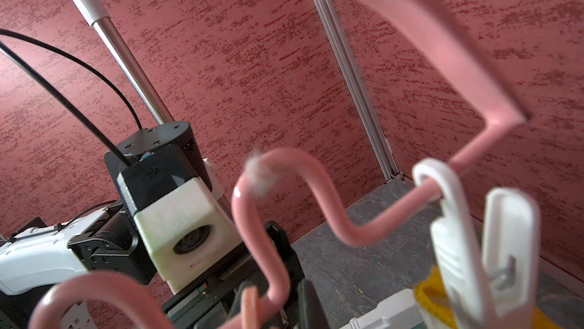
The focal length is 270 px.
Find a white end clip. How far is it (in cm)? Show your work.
Location: (493, 298)
Opposite edges: (441, 274), (538, 246)
Size in the image = √((538 − 441)² + (274 − 246)²) = 101 px
Physical size ≈ 2.9 cm
Distance = focal length × physical size / size in the image = 270 × 2.9 / 101 = 7.8 cm
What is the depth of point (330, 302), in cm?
57.6
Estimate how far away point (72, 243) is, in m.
0.254
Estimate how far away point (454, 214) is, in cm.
7.0
